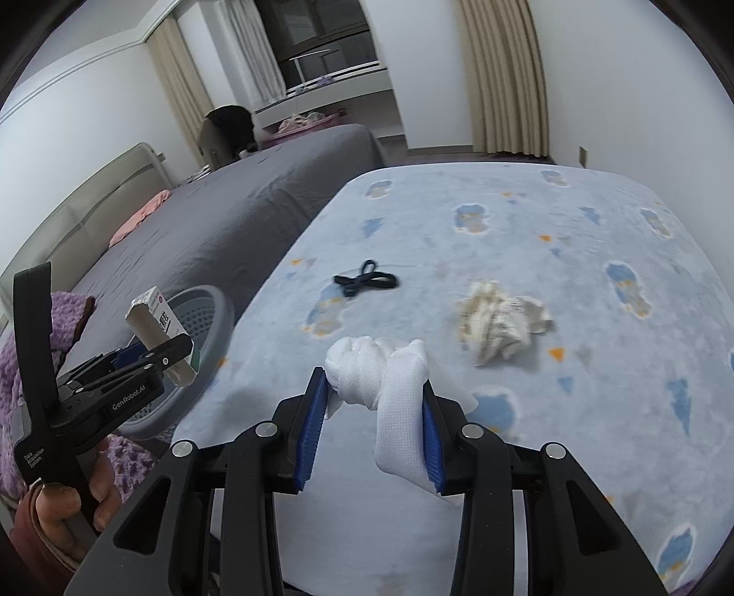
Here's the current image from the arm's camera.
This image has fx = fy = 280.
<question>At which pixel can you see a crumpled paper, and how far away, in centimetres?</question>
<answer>(x=498, y=321), 19.9 cm</answer>
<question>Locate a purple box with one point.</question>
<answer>not visible</answer>
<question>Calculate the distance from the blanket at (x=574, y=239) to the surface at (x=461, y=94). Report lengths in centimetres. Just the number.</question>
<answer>183.8</answer>
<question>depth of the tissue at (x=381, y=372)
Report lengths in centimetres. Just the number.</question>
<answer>10.7</answer>
